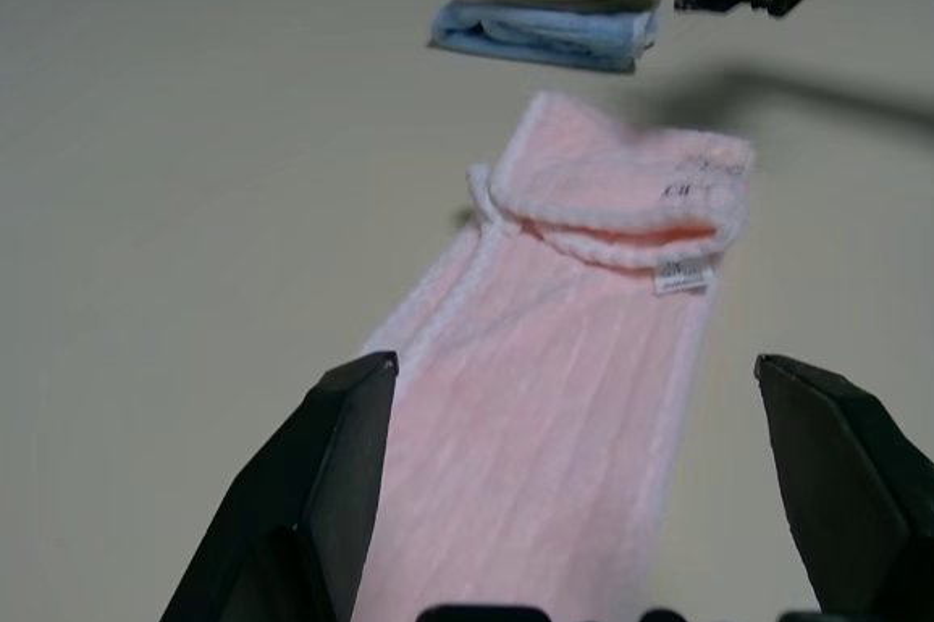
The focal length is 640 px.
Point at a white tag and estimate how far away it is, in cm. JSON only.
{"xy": [690, 272], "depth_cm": 29.9}
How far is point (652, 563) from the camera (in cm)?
19.9
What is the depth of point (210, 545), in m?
0.070
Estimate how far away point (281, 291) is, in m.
0.296
